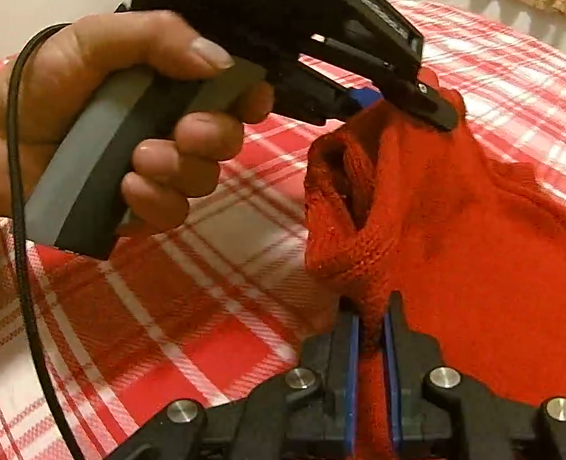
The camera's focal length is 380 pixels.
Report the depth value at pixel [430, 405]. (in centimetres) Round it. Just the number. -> 7
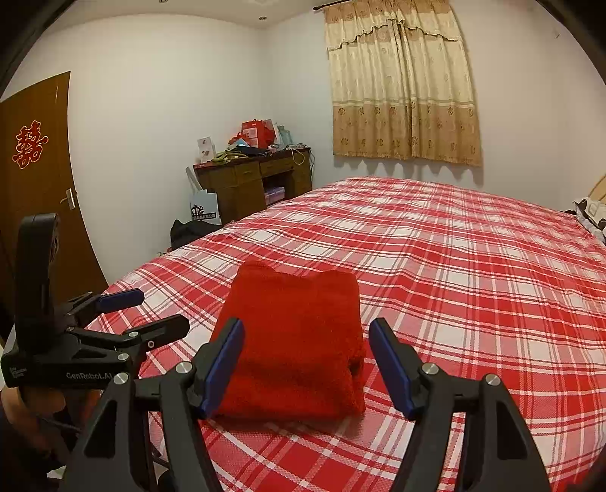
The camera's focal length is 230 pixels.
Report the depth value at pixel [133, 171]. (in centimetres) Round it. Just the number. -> 142
